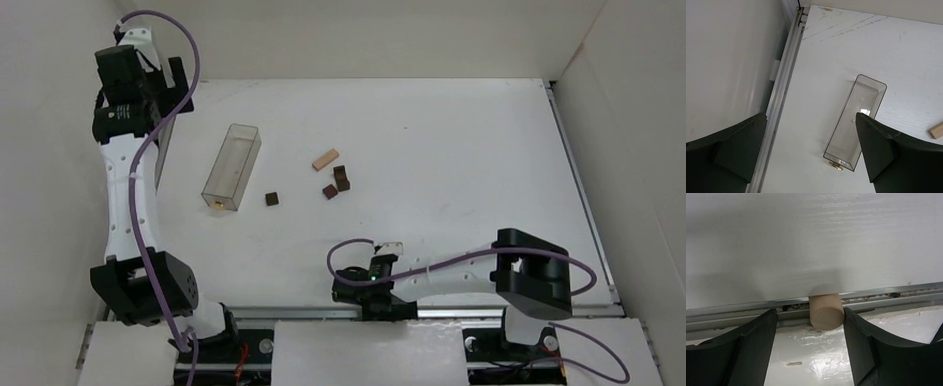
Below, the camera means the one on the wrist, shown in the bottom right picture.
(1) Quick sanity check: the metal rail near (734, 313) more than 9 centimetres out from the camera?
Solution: yes
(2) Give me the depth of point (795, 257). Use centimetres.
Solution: 11.2
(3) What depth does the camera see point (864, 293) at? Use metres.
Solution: 0.145
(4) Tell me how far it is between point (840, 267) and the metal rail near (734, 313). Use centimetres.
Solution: 9.7
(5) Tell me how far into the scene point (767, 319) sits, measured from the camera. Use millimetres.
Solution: 118
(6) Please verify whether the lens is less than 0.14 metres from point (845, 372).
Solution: no
